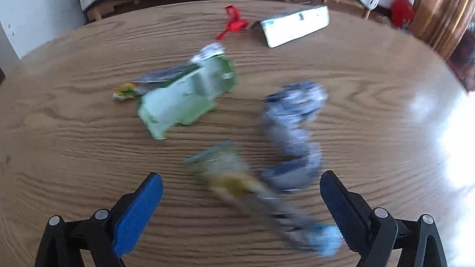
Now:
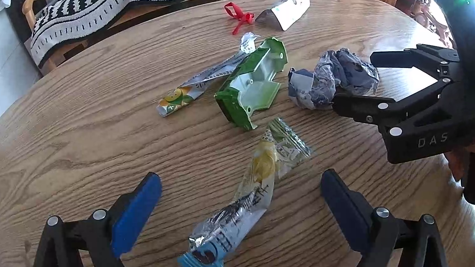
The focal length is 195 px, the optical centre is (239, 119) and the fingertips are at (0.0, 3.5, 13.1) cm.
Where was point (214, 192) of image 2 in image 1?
[113, 175]
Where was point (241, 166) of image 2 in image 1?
[137, 165]
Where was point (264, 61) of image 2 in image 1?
[204, 77]
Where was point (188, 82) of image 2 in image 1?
[139, 79]
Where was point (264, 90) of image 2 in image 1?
[194, 107]
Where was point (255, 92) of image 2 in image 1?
[188, 105]
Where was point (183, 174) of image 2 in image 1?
[103, 152]
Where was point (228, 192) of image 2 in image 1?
[120, 180]
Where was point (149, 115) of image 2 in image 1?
[108, 96]
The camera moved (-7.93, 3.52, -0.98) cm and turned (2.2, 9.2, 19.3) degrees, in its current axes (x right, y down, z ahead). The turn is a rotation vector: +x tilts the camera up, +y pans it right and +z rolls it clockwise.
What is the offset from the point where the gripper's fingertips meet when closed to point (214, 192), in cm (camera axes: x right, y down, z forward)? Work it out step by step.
In image 1: (113, 175)
Lens distortion: too large to triangulate
Depth ≈ 11.3 cm
Right of the camera ≈ -1.5 cm
Down from the camera ≈ 4.5 cm
Offset = (right, down, depth) − fingertips = (-1.5, 4.5, 11.3) − (0.0, 3.5, 13.1) = (-1.5, 1.0, -1.8) cm
Between the fingers? yes
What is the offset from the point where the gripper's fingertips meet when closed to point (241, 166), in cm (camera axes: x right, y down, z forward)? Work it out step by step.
In image 1: (137, 165)
Lens distortion: too large to triangulate
Depth ≈ 12.3 cm
Right of the camera = (x − centre x) × depth ÷ focal length = (241 − 239) × 12.3 ÷ 195 = 0.1 cm
Down from the camera = (y − centre y) × depth ÷ focal length = (166 − 119) × 12.3 ÷ 195 = 3.0 cm
Offset = (right, down, depth) − fingertips = (0.1, 3.0, 12.3) − (0.0, 3.5, 13.1) = (0.1, -0.5, -0.8) cm
Between the fingers? yes
